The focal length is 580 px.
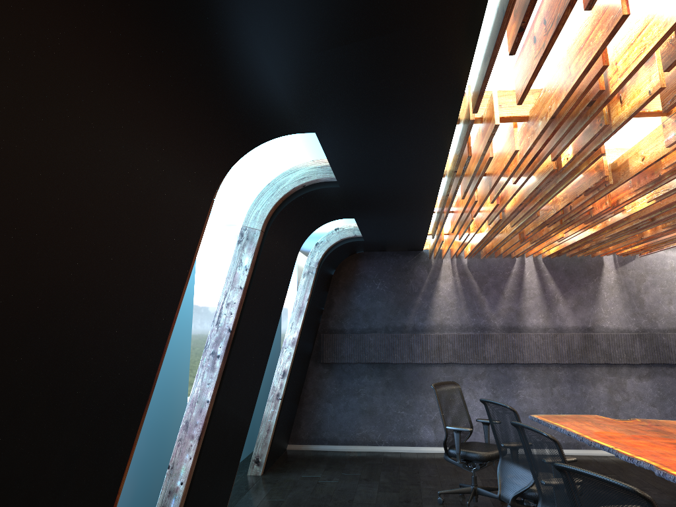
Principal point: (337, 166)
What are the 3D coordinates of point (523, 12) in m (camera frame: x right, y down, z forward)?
(0.66, -0.55, 2.06)

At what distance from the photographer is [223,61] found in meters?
2.63

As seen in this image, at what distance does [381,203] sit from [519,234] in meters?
2.56

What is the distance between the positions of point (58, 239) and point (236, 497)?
554cm

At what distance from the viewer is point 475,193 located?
5129 millimetres

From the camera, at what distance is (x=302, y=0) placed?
7.22 ft

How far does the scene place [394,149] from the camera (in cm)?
401

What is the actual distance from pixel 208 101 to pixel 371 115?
973mm

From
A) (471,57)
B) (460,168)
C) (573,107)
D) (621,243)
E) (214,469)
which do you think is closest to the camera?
(471,57)

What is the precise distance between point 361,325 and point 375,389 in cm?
99

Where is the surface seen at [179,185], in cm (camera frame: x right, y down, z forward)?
(-85, 10, 312)

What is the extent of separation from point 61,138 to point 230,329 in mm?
3041

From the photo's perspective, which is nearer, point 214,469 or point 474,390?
point 214,469

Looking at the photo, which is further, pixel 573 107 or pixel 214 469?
pixel 214 469

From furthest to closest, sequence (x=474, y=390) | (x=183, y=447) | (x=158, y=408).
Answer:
(x=474, y=390)
(x=158, y=408)
(x=183, y=447)

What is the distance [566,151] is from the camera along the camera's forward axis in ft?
13.0

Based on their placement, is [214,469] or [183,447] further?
[214,469]

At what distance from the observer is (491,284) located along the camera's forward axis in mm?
9380

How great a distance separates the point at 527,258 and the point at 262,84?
7.61 m

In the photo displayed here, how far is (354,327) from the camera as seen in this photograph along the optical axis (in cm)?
944

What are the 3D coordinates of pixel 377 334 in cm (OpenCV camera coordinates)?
(64, 271, 934)

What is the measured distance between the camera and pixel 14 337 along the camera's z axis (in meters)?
2.07

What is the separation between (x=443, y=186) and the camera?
514cm
